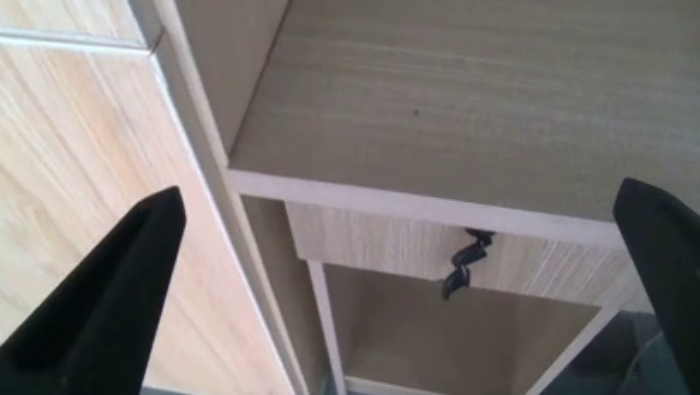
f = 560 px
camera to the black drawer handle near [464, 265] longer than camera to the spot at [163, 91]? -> yep
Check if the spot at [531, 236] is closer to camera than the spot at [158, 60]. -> nope
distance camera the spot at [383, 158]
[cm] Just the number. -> 36.6
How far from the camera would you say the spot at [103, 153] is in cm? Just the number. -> 35.2
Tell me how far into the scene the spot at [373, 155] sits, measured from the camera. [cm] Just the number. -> 36.8
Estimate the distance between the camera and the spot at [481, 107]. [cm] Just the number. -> 39.1
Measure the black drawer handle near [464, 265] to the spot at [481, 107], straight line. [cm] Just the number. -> 10.9
